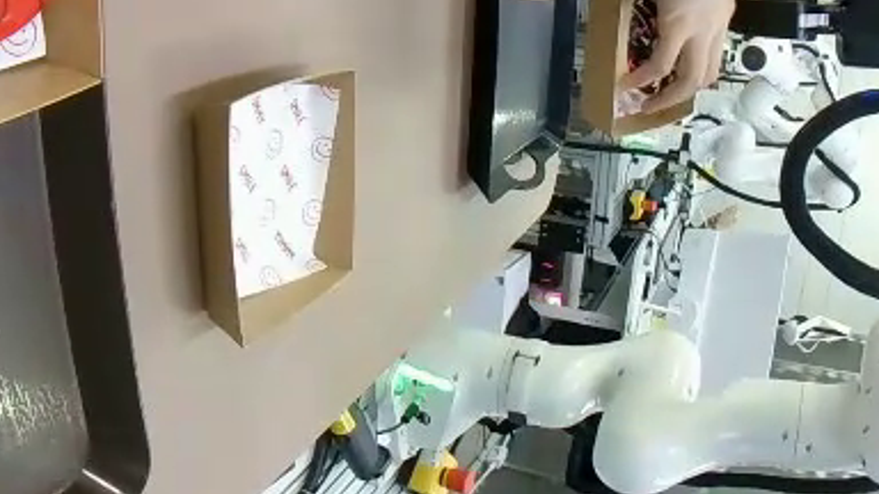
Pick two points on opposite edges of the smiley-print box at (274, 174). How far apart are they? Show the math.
True size: about 15.4 cm
Edges: (274, 78), (274, 325)
Size in pixels = 325 - 78 = 247 px
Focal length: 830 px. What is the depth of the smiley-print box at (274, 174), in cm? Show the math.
Distance = focal length * true size / size in pixels = 830 * 15.4 / 247 = 51.7 cm
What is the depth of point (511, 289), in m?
2.556
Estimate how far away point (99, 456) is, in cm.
39.1
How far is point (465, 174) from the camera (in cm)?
84.6
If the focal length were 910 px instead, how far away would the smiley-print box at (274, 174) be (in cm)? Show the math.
Distance = focal length * true size / size in pixels = 910 * 15.4 / 247 = 56.7 cm
